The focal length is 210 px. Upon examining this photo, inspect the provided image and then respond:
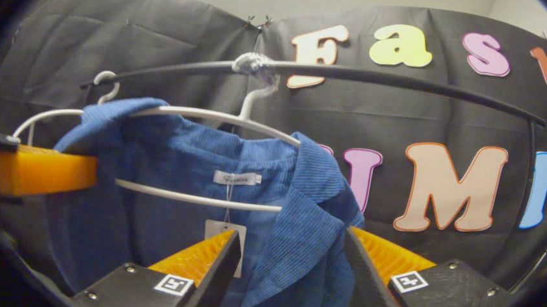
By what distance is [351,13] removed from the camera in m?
0.702

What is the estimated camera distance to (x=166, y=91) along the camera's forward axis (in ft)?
2.226

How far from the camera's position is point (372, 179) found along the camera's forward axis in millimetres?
561

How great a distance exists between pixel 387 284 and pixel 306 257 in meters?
0.147

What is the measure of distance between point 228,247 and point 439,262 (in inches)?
26.46

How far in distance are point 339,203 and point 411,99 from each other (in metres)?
0.525

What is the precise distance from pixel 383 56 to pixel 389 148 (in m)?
0.402

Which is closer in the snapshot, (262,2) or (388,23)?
(388,23)

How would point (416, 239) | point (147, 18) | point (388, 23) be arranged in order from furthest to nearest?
1. point (388, 23)
2. point (147, 18)
3. point (416, 239)

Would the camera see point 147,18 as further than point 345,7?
No

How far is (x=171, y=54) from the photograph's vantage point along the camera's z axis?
63.9 centimetres

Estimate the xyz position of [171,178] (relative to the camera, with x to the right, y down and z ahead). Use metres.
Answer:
(-0.109, 0.030, 0.198)

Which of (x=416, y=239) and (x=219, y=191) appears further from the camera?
(x=416, y=239)

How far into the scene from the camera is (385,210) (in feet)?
1.715

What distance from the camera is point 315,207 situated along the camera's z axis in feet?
0.704

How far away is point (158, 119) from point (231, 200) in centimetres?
12.7

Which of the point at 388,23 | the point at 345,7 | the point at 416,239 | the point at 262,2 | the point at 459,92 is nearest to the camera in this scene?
the point at 459,92

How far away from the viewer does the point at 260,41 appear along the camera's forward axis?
3.234ft

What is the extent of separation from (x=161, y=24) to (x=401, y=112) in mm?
956

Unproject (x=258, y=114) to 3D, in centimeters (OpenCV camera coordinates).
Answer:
(-6.7, -19.4, 87.5)

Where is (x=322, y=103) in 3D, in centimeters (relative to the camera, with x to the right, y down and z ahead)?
(17.7, -20.8, 70.8)

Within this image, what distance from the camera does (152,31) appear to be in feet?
1.793

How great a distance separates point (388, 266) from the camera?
0.081 m
